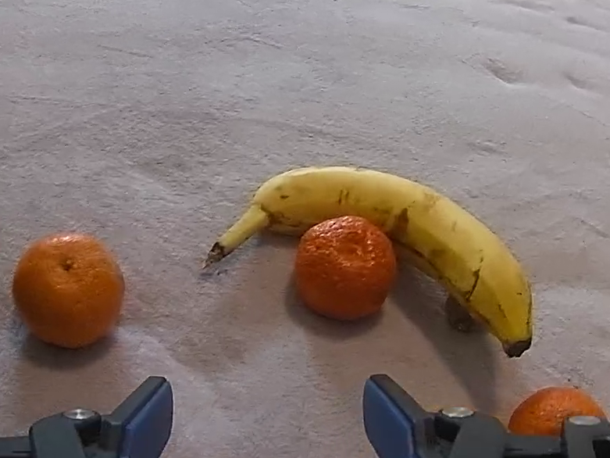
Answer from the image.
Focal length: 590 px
(1) With zero at the image's left edge, would a horizontal ruler reading at the tangerine seen at (344,262) exceed one at the banana seen at (440,237)?
Solution: no
(2) To push the banana seen at (440,237) away from the tangerine seen at (344,262), which side of the banana seen at (440,237) does my hand go on, left or right, from the camera's view?
Solution: left
